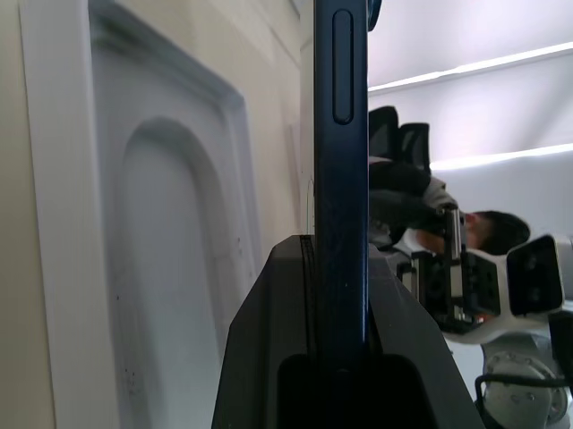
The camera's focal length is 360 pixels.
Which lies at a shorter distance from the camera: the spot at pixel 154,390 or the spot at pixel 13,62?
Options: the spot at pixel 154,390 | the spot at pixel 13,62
the spot at pixel 13,62
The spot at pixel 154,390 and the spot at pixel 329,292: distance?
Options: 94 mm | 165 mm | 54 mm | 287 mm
94 mm
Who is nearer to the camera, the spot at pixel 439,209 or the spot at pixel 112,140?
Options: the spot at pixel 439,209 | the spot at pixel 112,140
the spot at pixel 112,140
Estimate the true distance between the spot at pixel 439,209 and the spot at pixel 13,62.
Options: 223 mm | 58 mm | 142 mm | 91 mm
223 mm
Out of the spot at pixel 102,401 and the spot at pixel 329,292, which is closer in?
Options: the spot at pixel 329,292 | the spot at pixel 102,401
the spot at pixel 329,292
